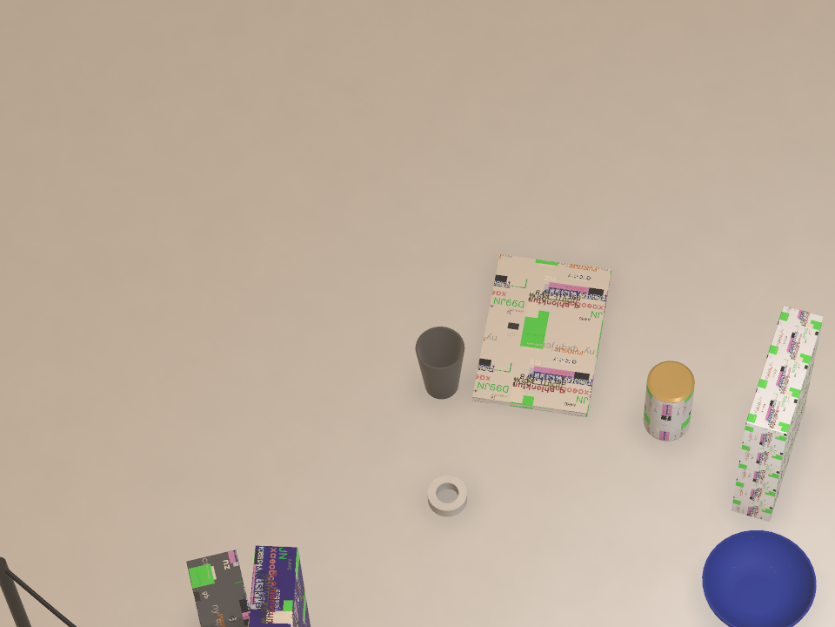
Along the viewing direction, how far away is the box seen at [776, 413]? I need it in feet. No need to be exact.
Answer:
11
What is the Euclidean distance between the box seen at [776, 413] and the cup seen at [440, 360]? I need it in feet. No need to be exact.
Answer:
2
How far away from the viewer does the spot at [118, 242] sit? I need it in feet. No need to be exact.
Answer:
13
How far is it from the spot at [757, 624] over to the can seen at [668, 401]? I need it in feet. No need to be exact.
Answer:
1
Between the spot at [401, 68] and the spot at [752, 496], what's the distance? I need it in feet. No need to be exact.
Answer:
3
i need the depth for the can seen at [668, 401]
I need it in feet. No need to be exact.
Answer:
12
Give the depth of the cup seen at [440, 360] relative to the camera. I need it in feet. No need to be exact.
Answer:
12
